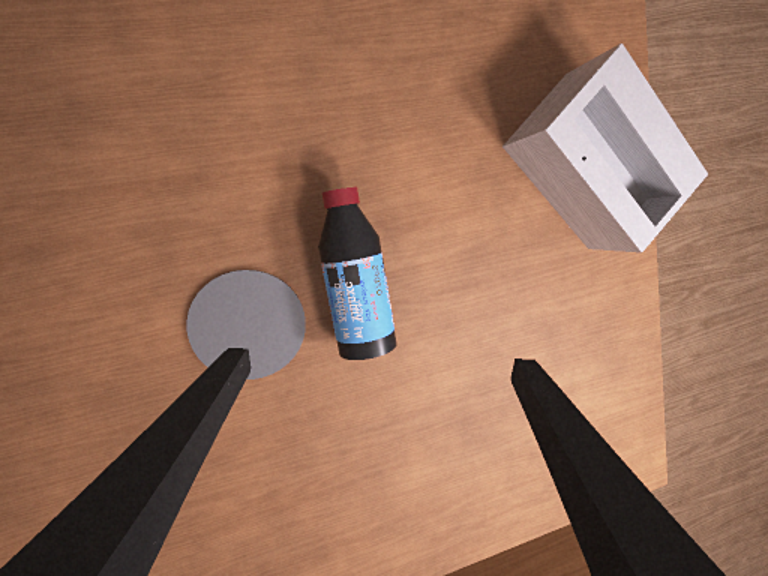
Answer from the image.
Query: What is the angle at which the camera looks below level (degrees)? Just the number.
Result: 74
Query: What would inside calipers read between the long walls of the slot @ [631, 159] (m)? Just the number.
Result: 0.039
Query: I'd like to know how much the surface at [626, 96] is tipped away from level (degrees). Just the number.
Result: 0
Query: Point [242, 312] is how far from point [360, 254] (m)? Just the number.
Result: 0.121
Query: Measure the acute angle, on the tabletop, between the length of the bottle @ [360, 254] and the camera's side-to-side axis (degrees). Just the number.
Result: 80
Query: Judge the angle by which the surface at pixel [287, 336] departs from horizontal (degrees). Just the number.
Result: 0
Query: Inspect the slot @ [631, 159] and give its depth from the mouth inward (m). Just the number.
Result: 0.035
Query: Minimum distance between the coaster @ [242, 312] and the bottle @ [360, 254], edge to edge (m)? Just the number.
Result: 0.027
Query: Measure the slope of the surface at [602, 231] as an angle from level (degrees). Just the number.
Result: 90
